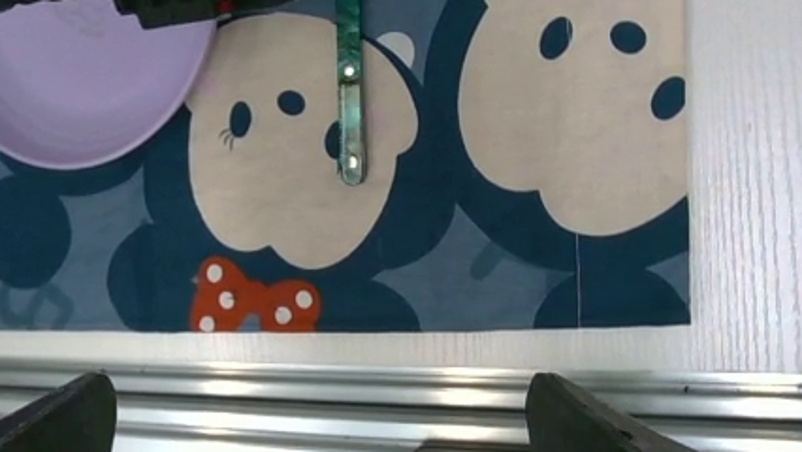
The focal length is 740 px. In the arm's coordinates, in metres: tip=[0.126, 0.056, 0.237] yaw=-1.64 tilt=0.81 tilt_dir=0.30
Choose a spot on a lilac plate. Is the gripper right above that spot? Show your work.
Lilac plate: at (66, 85)
Going straight down, the gripper lands at: (486, 264)
Error right in the image ≈ -0.247 m
Error up in the image ≈ 0.093 m
Image right, in the arm's axes = (cos(yaw), sin(yaw)) = (cos(-1.64), sin(-1.64)) = (-0.069, -0.998)
Image up, in the arm's axes = (-sin(yaw), cos(yaw)) = (0.998, -0.069)
Move = error right × image right + error up × image up = -0.247 × (-0.069, -0.998) + 0.093 × (0.998, -0.069) = (0.110, 0.240) m
New position = tip + move = (0.126, 0.056) + (0.110, 0.240) = (0.236, 0.296) m
Length of the move = √(0.110² + 0.240²) = 0.264 m
Lined up (within 0.02 m)? 0.264 ≥ 0.02, so no
